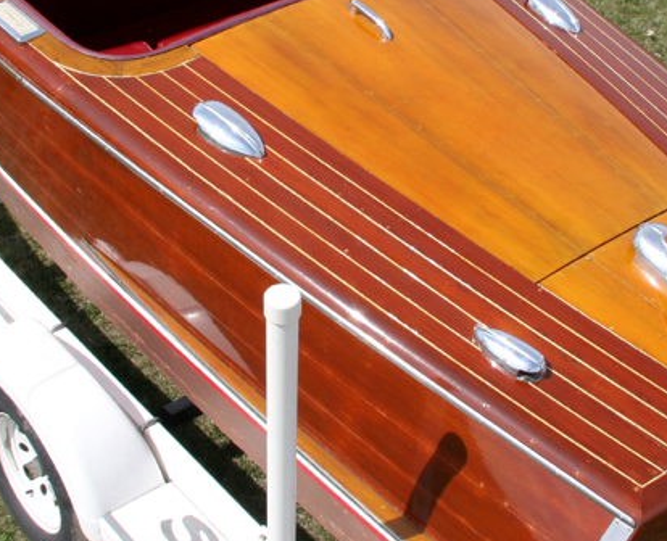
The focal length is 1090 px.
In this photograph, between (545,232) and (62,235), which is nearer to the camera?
(545,232)

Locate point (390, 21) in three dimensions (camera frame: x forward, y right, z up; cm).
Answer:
(309, 17, 72)

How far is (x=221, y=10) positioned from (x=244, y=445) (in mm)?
1861

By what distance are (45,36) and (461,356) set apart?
58.6 inches

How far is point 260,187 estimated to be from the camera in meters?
2.69

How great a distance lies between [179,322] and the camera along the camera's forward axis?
3.05m

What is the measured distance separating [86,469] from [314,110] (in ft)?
3.57

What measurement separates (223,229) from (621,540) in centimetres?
115

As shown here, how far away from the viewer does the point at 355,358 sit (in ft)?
8.19

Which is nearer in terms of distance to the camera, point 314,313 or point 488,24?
point 314,313

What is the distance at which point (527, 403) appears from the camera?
2.32m

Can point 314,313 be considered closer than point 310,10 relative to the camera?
Yes

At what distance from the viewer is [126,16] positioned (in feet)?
13.1

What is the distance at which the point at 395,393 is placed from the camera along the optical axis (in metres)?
2.45

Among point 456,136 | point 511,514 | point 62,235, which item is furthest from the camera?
point 62,235

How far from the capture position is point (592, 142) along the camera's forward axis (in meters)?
2.89

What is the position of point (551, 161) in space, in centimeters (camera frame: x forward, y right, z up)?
(282, 57, 28)

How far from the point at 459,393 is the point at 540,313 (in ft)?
0.99

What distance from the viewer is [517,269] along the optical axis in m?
2.57

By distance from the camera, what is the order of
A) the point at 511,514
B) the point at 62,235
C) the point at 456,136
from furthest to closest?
the point at 62,235, the point at 456,136, the point at 511,514

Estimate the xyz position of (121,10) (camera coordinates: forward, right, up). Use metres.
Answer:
(3.95, -0.78, 0.95)

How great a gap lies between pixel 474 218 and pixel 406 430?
0.55 meters

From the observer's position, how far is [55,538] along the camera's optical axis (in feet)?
10.3
